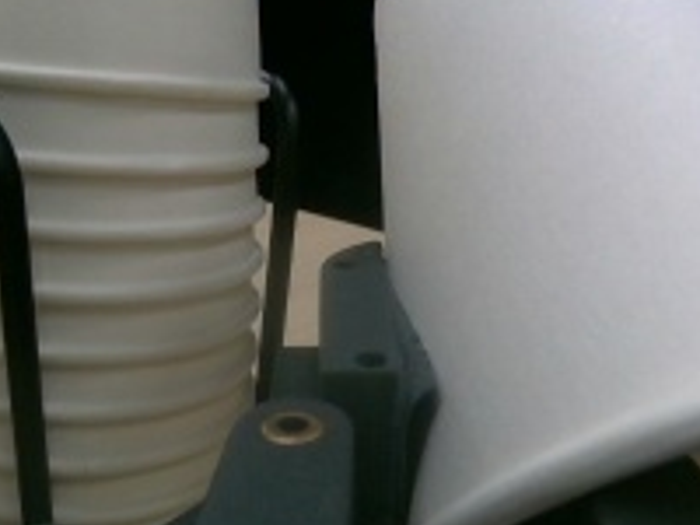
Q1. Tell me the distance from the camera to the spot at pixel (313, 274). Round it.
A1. Close to 47 cm.

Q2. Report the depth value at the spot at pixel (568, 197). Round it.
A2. I'd say 8 cm.

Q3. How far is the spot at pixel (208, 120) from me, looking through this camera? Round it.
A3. The camera is 17 cm from the spot at pixel (208, 120).

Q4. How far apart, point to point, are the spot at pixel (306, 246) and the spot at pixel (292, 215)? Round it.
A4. Around 32 cm, point to point.

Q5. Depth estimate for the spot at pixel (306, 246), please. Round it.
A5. About 53 cm.

